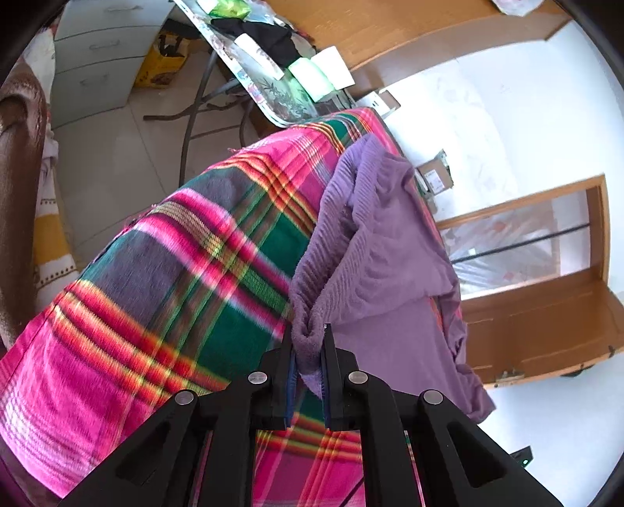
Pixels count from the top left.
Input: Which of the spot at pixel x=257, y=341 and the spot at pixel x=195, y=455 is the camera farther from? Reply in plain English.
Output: The spot at pixel x=257, y=341 is the farther one.
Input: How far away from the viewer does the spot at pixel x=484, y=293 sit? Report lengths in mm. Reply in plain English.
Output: I'd say 1727 mm.
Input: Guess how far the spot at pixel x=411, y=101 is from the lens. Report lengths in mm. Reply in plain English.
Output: 1124 mm.
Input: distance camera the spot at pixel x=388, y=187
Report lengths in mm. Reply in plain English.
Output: Estimated at 272 mm.
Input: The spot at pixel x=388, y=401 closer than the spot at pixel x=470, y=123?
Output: yes
